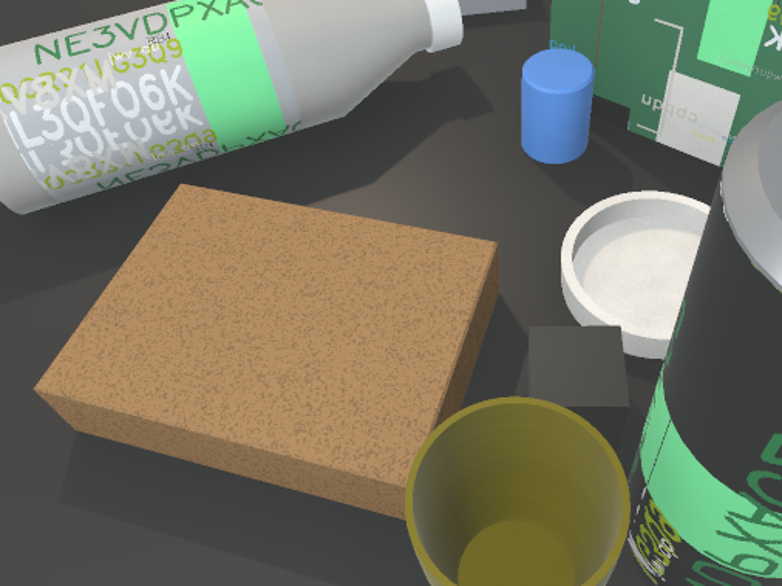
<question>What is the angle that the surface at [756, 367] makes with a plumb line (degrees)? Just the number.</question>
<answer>0</answer>
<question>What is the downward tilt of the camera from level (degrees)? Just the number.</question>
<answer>52</answer>
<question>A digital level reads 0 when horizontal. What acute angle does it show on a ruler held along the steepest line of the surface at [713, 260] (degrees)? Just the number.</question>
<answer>90</answer>
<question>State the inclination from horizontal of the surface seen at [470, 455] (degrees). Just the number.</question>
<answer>87</answer>
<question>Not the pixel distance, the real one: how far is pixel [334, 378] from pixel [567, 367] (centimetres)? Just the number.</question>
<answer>6.7</answer>
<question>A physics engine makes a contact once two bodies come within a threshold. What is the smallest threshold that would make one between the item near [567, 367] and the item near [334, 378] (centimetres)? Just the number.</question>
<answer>1.7</answer>
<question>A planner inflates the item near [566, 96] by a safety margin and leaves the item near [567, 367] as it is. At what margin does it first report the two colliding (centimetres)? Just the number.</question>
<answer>9.6</answer>
